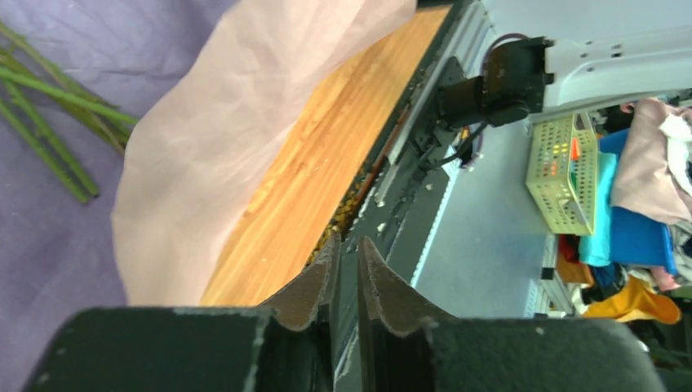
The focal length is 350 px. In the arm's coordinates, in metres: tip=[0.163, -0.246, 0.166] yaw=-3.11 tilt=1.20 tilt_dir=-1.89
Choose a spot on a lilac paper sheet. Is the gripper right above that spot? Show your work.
Lilac paper sheet: at (123, 44)
Going straight down, the gripper lands at: (208, 248)
Error right in the picture ~ -0.073 m
Error up in the picture ~ 0.131 m
Picture right, in the arm's axes = (cos(yaw), sin(yaw)) = (cos(-3.11), sin(-3.11)) = (-1.000, -0.032)
Picture up, in the arm's axes = (-sin(yaw), cos(yaw)) = (0.032, -1.000)
Move = error right * picture right + error up * picture up = -0.073 * (-1.000, -0.032) + 0.131 * (0.032, -1.000) = (0.077, -0.129) m
New position = tip + move = (0.163, -0.246) + (0.077, -0.129) = (0.240, -0.375) m
Length of the move = sqrt(0.077**2 + (-0.129)**2) = 0.150 m
Lined up (within 0.02 m)? 0.150 >= 0.02, so no
